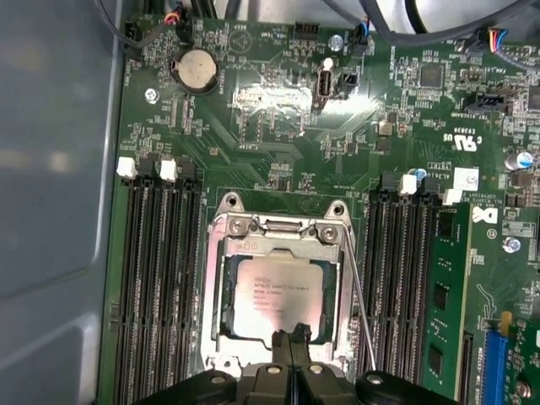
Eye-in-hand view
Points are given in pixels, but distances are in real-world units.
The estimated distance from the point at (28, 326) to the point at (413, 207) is 18 cm.
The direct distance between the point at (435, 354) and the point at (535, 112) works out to 14 cm.
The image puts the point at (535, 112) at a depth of 18 cm.
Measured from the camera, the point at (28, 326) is 12 cm away.
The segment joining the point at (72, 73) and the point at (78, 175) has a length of 4 cm.
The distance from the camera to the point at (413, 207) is 17 cm.
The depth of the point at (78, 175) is 15 cm.
